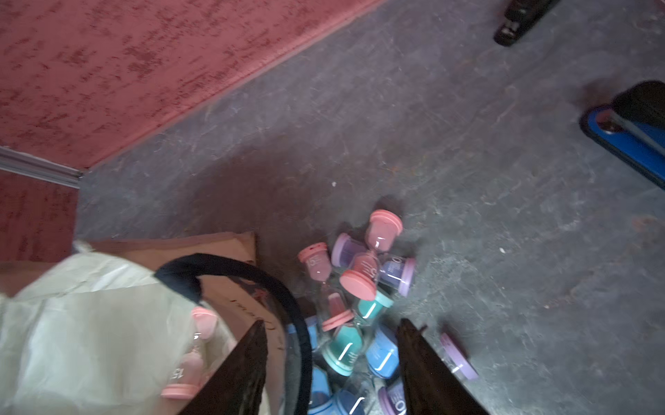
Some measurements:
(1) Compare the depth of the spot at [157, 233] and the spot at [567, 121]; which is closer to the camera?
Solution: The spot at [567, 121].
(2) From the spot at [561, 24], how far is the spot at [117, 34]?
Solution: 68.4 centimetres.
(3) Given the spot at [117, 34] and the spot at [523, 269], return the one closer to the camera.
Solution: The spot at [523, 269].
